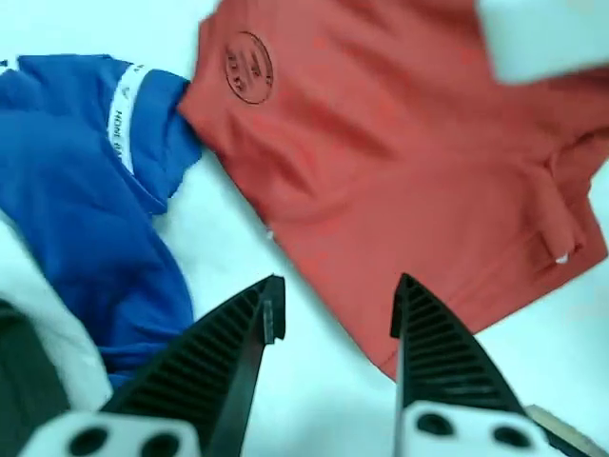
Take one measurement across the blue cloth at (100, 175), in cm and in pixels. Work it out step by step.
True size ≈ 14.6 cm
Opposite edges: (100, 56), (100, 350)
Size in the image = 350 - 56 = 294 px
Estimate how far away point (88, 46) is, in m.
0.23
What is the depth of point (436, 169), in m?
0.21
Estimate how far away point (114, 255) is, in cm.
20.0
